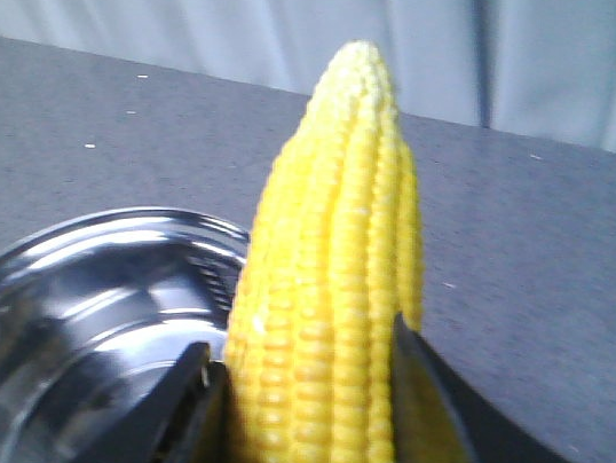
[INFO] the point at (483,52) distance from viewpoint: 524 mm
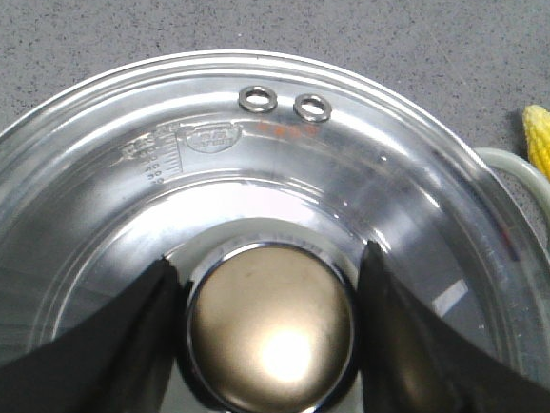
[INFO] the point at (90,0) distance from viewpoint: 379 mm
